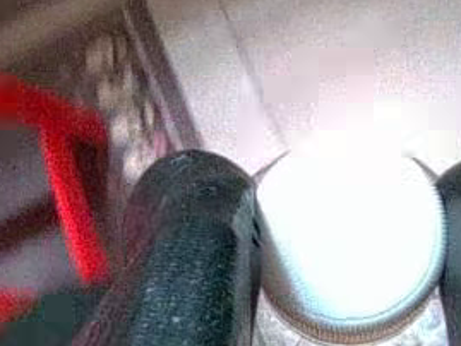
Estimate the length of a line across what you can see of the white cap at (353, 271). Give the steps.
True size ≈ 2.7 cm
Edge pixels: (347, 149), (358, 342)
Size in pixels = √((358 - 347)² + (342 - 149)²) = 193 px
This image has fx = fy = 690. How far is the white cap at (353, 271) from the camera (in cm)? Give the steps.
Distance from the camera = focal length · true size / size in pixels = 690 · 2.7 / 193 = 9.7 cm
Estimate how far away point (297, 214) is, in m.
0.093
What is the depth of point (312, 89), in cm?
81.1
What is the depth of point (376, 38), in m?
0.817
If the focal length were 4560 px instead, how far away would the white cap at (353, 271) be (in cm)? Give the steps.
Distance from the camera = focal length · true size / size in pixels = 4560 · 2.7 / 193 = 63.8 cm
